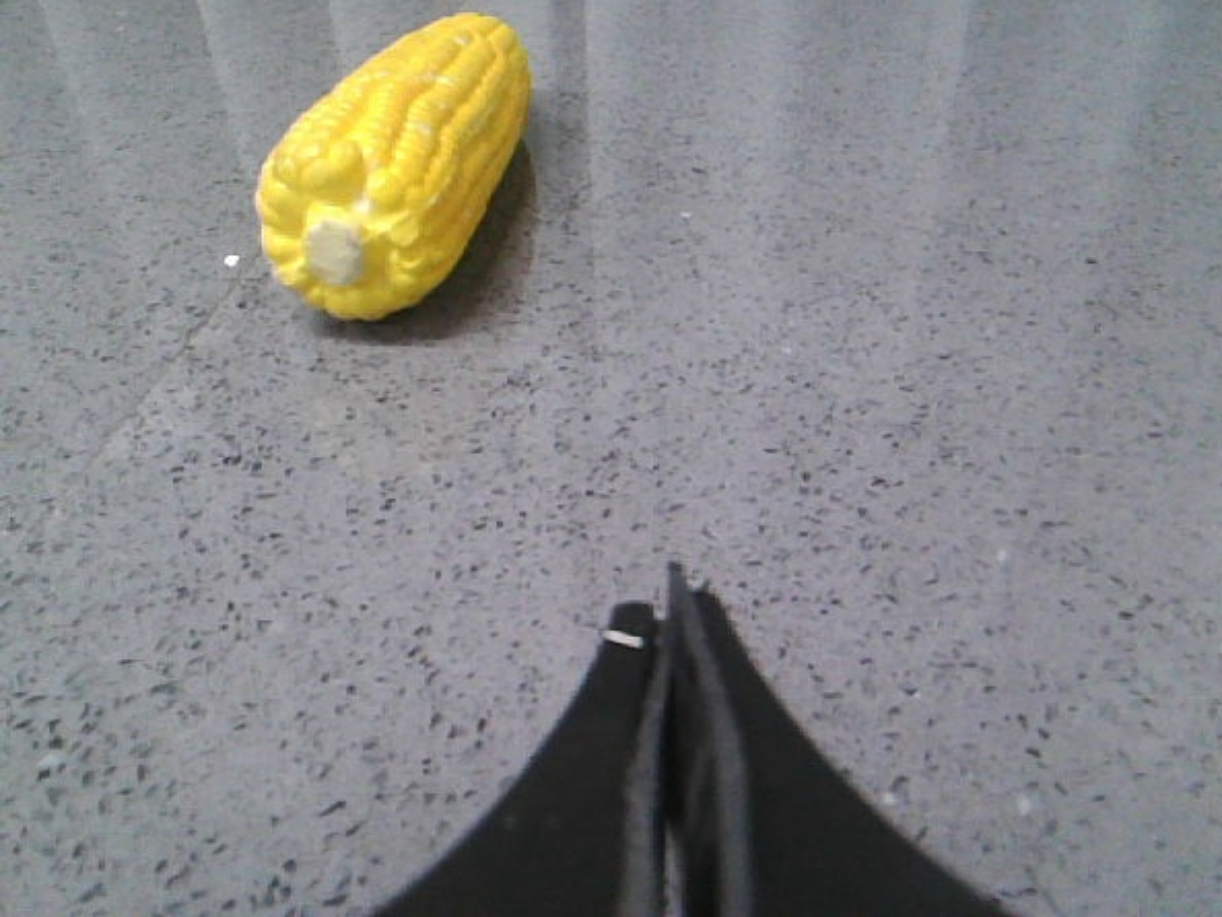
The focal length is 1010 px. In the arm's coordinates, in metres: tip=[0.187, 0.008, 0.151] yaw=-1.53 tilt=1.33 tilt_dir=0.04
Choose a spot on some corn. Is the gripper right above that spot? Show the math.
Corn: pixel (378, 184)
Spot straight below the gripper: (687, 893)
Offset right in the image ≈ -0.064 m
Offset up in the image ≈ 0.141 m
Image right, in the arm's axes = (cos(yaw), sin(yaw)) = (cos(-1.53), sin(-1.53)) = (0.041, -0.999)
Image up, in the arm's axes = (-sin(yaw), cos(yaw)) = (0.999, 0.041)
Move = offset right × image right + offset up × image up = -0.064 × (0.041, -0.999) + 0.141 × (0.999, 0.041) = (0.138, 0.070) m
New position = tip + move = (0.187, 0.008) + (0.138, 0.070) = (0.325, 0.078) m
Length of the move = √(0.138² + 0.070²) = 0.155 m
Lined up (within 0.02 m)? 0.155 ≥ 0.02, so no
